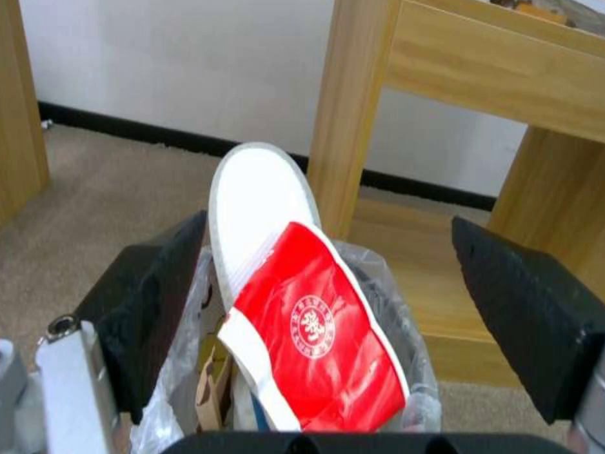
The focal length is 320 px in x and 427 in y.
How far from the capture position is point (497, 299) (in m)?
0.095

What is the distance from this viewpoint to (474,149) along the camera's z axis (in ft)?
3.812

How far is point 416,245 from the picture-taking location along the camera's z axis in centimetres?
74.3

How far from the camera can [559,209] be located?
2.343 ft

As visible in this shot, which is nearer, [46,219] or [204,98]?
[46,219]

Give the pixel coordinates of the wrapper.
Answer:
(318, 329)

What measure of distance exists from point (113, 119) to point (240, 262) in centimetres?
96.3

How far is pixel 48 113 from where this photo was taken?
100.4 cm

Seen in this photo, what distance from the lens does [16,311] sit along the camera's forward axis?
54.6cm

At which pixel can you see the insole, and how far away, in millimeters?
[253,195], 313 millimeters

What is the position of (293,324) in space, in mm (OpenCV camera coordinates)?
(-7, 57, 247)

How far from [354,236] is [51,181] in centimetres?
78.7

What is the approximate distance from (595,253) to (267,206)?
2.327 ft

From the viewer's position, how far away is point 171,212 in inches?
32.23

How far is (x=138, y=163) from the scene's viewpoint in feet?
3.140

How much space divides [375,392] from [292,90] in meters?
0.903

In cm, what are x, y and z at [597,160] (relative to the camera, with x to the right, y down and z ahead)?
(61.0, -10.3, 64.0)

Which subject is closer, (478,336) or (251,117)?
(478,336)
